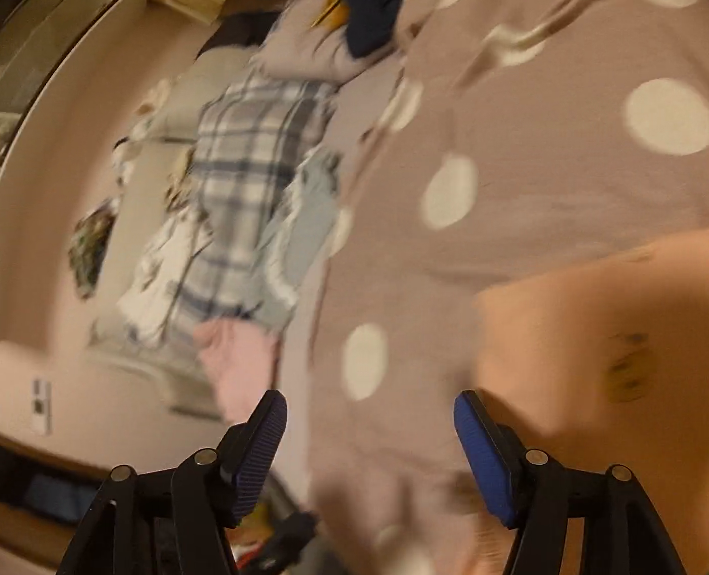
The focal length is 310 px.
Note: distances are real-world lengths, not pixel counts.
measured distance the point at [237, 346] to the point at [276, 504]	28.6 centimetres
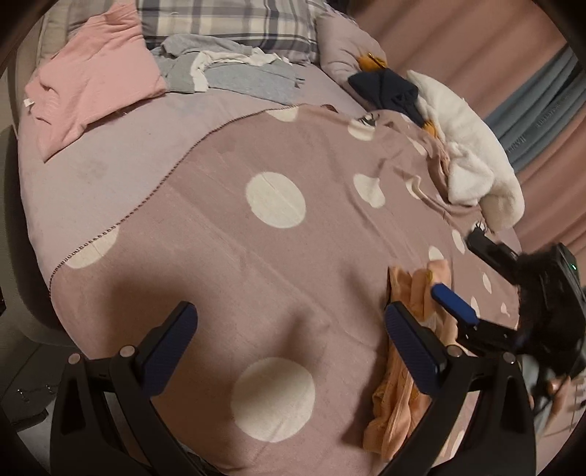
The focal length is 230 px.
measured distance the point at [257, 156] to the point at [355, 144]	22.3 centimetres
